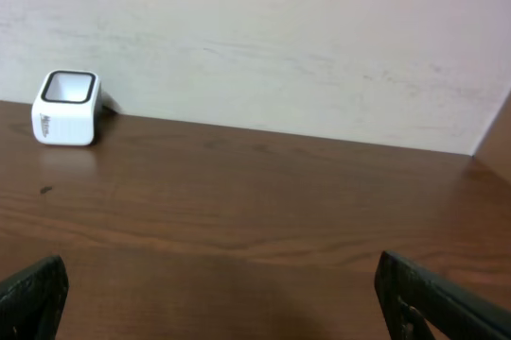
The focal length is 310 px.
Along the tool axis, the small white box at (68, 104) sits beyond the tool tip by 380 millimetres.
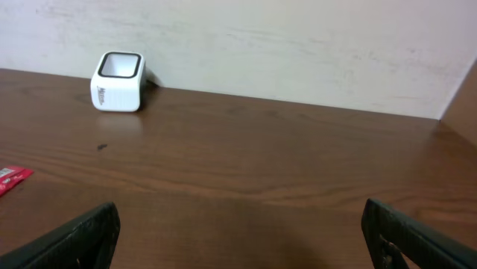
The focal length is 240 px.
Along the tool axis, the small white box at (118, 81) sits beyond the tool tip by 376 millimetres.
